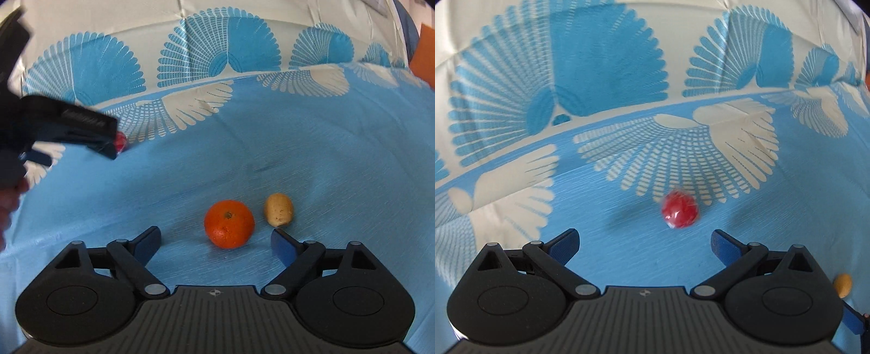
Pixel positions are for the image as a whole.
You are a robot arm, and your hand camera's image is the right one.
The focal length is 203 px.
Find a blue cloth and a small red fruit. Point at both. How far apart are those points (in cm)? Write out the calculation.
Blue cloth: pixel (625, 259), depth ≈ 15.7 cm
Small red fruit: pixel (680, 211), depth ≈ 15.5 cm
Offset across the image ≈ 5.9 cm
Depth offset = 15.7 - 15.5 = 0.2 cm
Distance = √(offset across the image² + depth offset²) = √(5.9² + 0.2²) = 5.9 cm
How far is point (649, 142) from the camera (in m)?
0.221
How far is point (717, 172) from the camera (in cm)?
20.0
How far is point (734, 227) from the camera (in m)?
0.167
